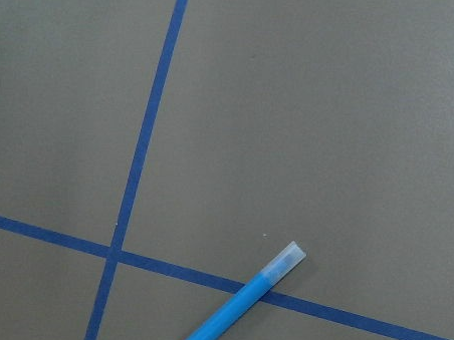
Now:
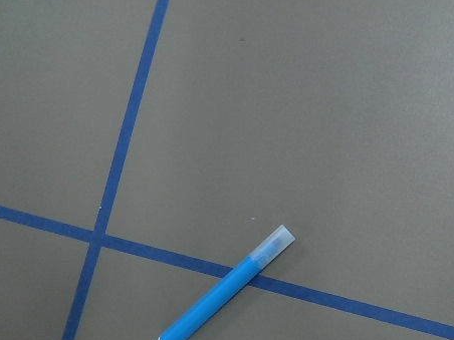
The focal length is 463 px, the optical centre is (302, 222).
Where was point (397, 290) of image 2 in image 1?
[409, 307]
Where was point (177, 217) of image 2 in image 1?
[190, 233]
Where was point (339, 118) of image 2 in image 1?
[351, 134]
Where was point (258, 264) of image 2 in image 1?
[269, 280]
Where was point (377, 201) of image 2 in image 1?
[388, 217]
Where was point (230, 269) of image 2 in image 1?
[242, 285]
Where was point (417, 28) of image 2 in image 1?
[429, 41]
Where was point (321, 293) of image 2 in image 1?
[333, 309]
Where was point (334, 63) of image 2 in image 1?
[345, 79]
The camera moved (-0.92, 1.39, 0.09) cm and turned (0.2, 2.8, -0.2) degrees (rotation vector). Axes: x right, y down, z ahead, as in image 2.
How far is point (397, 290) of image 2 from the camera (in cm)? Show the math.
Match in image 1: (409, 307)
Lens distortion: small
With the camera's turn undone = (409, 307) rotated by (-0.2, -2.8, 0.2) degrees = (385, 308)
Parallax in y = 308 - 290 = 18 px
Pixels from centre = 308 - 222 = 86 px
Depth = (focal length * move down - pixels from centre * move ahead) / parallax = (463 * 1.39 - 86 * 0.09) / 18 = (643.57 - 7.74) / 18 = 635.83 / 18 = 35.3 cm
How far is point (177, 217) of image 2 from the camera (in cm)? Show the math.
Match in image 1: (190, 233)
Lens distortion: small
With the camera's turn undone = (190, 233) rotated by (-0.2, -2.8, 0.2) degrees = (166, 234)
Parallax in y = 234 - 217 = 17 px
Pixels from centre = 234 - 222 = 12 px
Depth = (focal length * move down - pixels from centre * move ahead) / parallax = (463 * 1.39 - 12 * 0.09) / 17 = (643.57 - 1.08) / 17 = 642.49 / 17 = 37.8 cm
